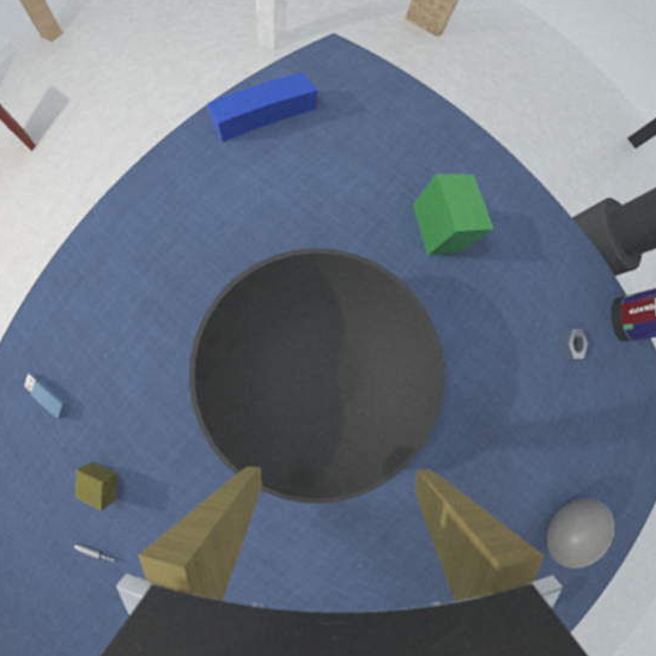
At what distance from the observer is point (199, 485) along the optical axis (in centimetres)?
18.7

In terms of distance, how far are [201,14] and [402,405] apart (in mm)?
2465

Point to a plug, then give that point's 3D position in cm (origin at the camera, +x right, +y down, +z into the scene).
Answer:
(92, 552), at (-18.7, 17.7, 16.0)

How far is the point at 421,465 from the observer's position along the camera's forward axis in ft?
0.68

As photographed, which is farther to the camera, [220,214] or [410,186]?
[410,186]

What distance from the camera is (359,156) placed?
0.757ft

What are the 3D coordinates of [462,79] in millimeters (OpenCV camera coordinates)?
(780, -1444, 1354)

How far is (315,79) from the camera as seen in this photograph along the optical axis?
23.8 cm

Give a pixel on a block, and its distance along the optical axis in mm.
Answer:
(96,485), 156 mm

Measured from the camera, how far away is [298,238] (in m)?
0.22

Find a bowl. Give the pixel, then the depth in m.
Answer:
(316,375), 0.202 m

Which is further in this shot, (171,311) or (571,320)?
(571,320)

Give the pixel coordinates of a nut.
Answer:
[568, 344]

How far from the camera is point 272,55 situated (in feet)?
4.02

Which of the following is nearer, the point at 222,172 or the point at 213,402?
the point at 213,402

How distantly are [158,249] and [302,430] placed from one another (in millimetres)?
161

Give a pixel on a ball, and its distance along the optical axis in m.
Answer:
(581, 533), 0.163 m

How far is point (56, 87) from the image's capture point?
1072 millimetres

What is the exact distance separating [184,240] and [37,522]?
0.28m

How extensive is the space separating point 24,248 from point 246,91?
154.0cm

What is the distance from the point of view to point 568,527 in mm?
175

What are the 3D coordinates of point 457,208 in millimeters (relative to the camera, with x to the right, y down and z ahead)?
(83, -76, 183)
